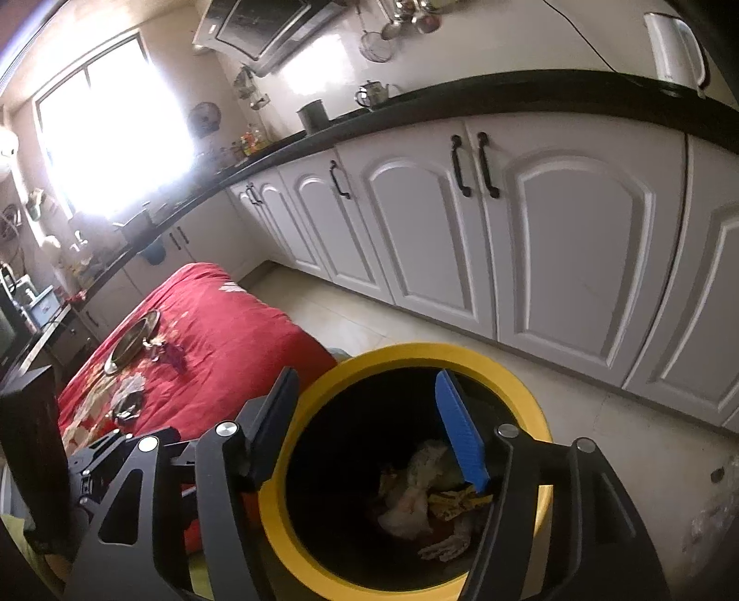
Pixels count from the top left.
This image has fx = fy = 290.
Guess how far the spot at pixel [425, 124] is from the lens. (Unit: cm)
45.9 cm
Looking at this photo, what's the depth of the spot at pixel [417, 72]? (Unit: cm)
83.6 cm
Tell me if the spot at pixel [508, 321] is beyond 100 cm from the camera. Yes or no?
No
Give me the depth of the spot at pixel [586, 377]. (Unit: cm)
58.8 cm
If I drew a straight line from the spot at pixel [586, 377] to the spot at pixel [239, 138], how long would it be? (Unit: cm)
259.2 cm
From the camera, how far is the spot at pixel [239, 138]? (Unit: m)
1.854 m
